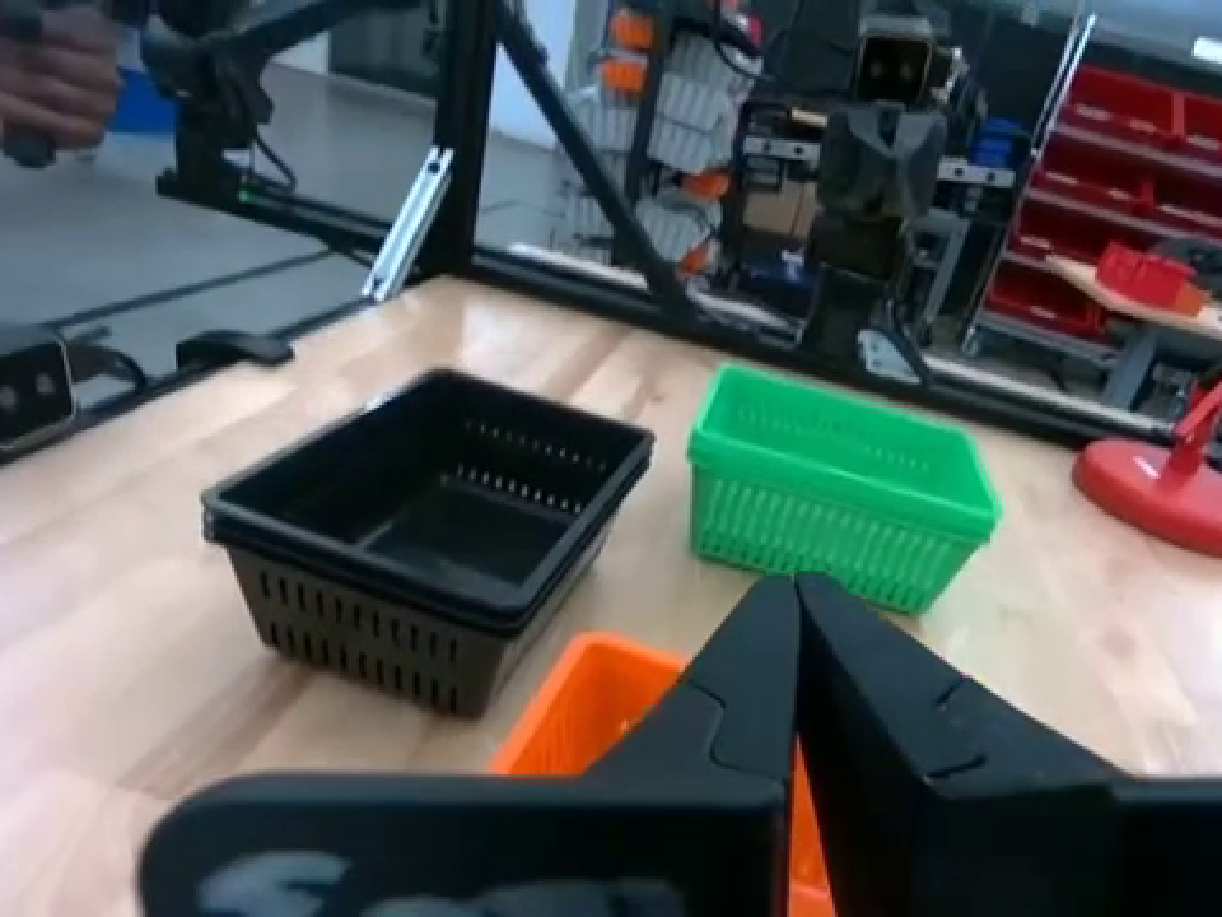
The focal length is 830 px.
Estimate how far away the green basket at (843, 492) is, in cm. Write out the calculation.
Real span ~ 14.1 cm
Opposite edges: (689, 452), (988, 535)
Span in pixels = sqrt((988 - 689)**2 + (535 - 452)**2) = 310 px
Depth = focal length * real span / span in pixels = 830 * 14.1 / 310 = 37.8 cm
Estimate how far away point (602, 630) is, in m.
0.35
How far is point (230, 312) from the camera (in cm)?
263.6
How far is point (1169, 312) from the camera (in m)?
2.20
